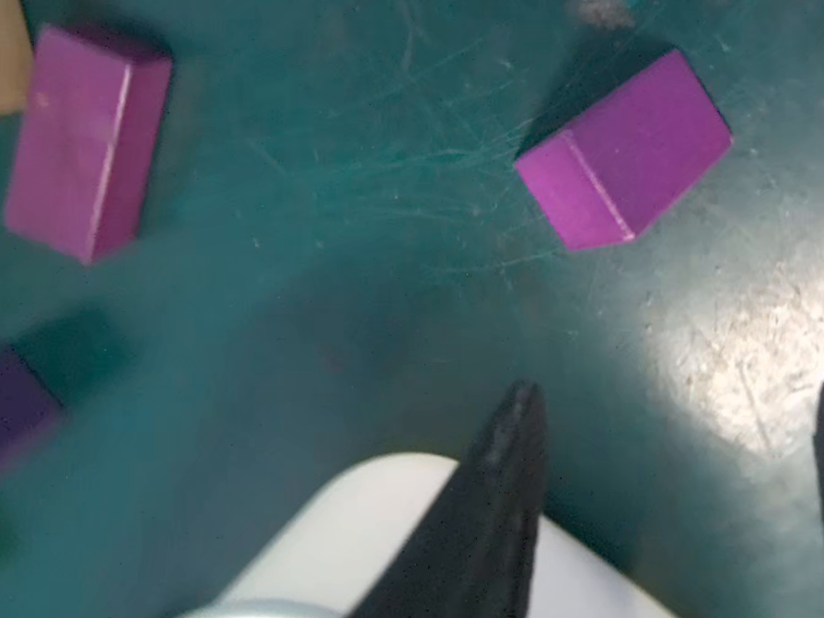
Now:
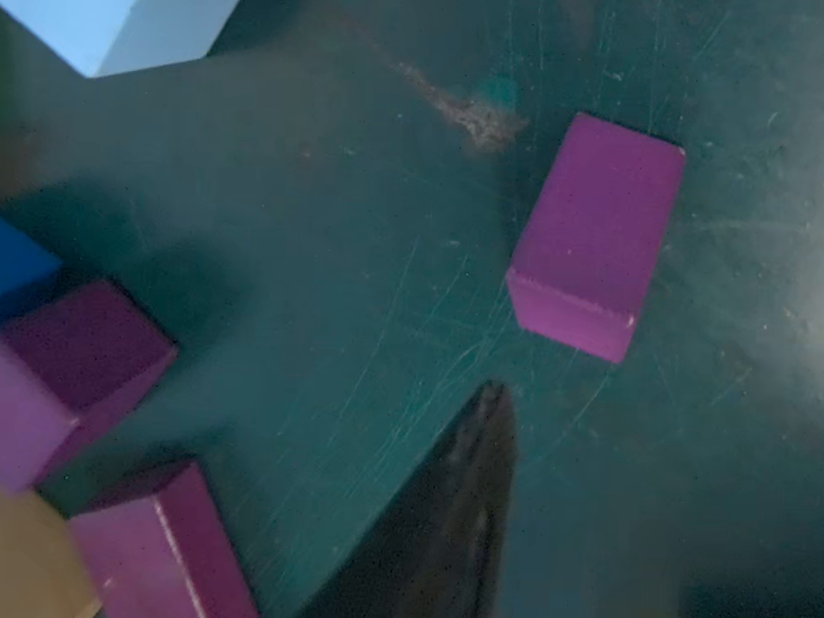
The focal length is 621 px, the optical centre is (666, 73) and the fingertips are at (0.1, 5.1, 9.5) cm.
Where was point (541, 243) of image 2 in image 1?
[600, 128]
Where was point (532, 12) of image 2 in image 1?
out of view
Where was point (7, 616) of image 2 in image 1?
out of view
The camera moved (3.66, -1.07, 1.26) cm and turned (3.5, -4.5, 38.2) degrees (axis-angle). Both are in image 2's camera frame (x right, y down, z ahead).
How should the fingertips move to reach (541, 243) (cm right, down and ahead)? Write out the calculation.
Same point in image 1: (600, 128)
Lens distortion: small
Corrected for the turn = (600, 128) rotated by (-3.5, 4.5, -38.2) degrees = (706, 177)
Disparity in x = 706 - 541 = 165 px
Pixels from centre = 706 - 666 = 40 px
Depth = (focal length * move right - pixels from centre * move ahead) / disparity = (621 * 3.66 - 40 * 1.26) / 165 = (2272.86 - 50.4) / 165 = 2222.46 / 165 = 13.5 cm
Right of the camera ~ -2.7 cm
Down from the camera ~ 3.5 cm
From the fingertips = (right, down, depth) - fingertips = (-2.7, 3.5, 13.5) - (0.1, 5.1, 9.5) = (-2.8, -1.6, 4.0) cm
If I closed now, would that point be between the fingertips? no
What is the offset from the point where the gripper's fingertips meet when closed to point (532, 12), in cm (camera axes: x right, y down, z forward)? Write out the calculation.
Same point in image 1: out of view, so can't triangulate
Depth ~ 15.6 cm
Right of the camera = (x - centre x) * depth / focal length = (532 - 666) * 15.6 / 621 = -3.4 cm
Down from the camera = (y - centre y) * depth / focal length = (12 - 73) * 15.6 / 621 = -1.5 cm
From the fingertips = (right, down, depth) - fingertips = (-3.4, -1.5, 15.6) - (0.1, 5.1, 9.5) = (-3.5, -6.6, 6.1) cm
If I closed now, would that point be between the fingertips? no
